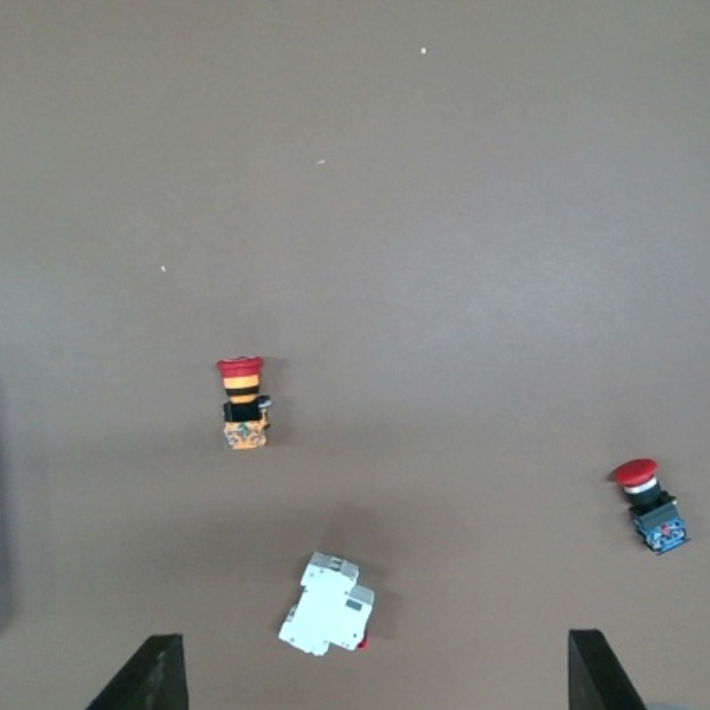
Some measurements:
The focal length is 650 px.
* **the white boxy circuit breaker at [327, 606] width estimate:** 63 mm
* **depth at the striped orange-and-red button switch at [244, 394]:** 554 mm
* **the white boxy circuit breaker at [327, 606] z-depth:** 563 mm
